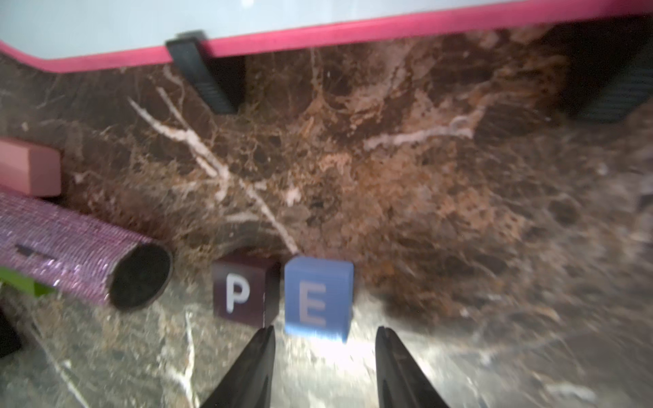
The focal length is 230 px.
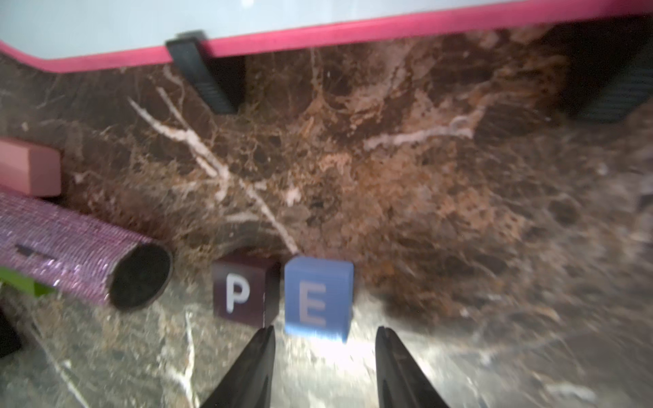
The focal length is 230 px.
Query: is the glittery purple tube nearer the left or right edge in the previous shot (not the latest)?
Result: Left
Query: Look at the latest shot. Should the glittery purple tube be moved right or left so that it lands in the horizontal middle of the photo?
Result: Right
